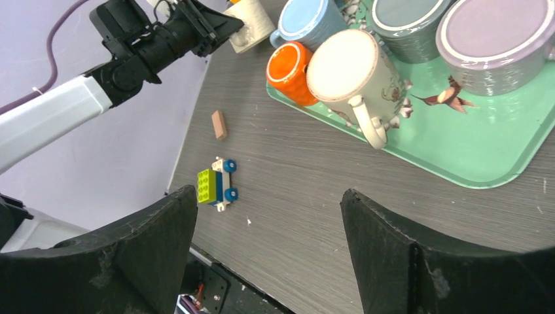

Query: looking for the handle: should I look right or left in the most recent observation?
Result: right
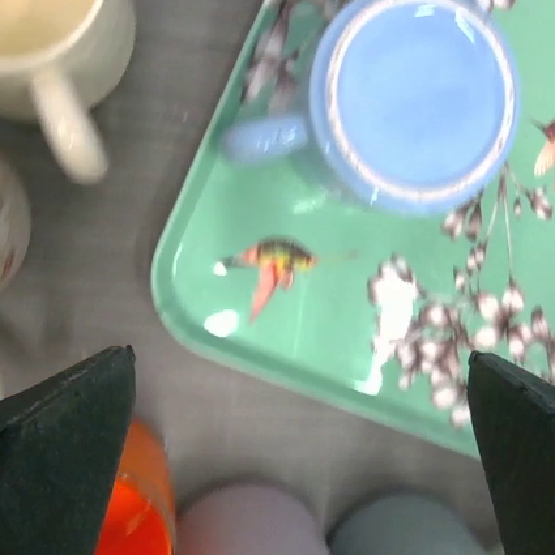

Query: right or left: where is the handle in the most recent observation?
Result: left
